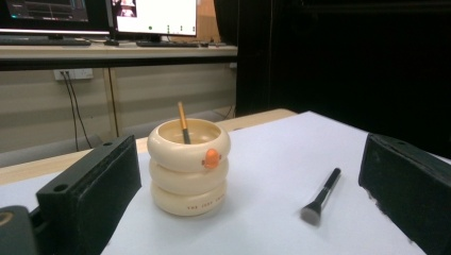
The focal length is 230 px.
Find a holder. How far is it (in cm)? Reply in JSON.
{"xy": [189, 165], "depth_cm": 25.1}
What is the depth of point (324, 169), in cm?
40.9
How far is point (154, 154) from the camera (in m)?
0.26
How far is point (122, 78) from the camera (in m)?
1.39
